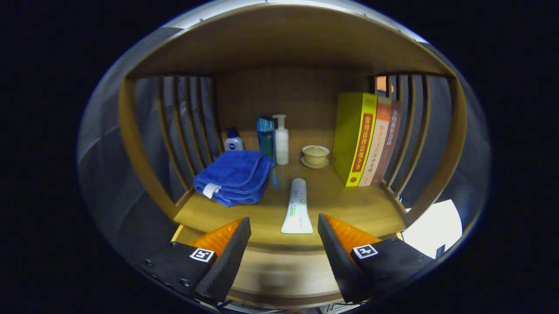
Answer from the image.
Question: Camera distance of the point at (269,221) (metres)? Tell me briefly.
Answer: The camera sees the point at (269,221) at a depth of 0.262m.

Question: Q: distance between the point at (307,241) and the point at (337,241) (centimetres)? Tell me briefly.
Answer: The distance separating the point at (307,241) and the point at (337,241) is roughly 16.5cm.

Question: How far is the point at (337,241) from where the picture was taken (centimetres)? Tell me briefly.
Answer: The point at (337,241) sits 8.3cm from the camera.

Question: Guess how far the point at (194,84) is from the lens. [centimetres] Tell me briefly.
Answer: The range from the camera to the point at (194,84) is 32.0cm.

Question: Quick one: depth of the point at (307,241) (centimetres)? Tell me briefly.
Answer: Seen from the camera, the point at (307,241) lies at a depth of 21.3cm.

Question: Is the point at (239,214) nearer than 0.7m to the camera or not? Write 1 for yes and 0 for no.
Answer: 1

